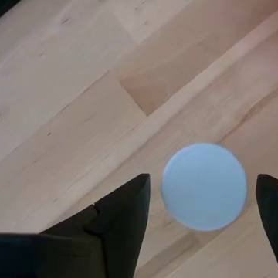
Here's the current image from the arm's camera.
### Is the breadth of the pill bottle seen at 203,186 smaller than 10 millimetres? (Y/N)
N

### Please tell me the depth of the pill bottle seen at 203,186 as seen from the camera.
98 millimetres

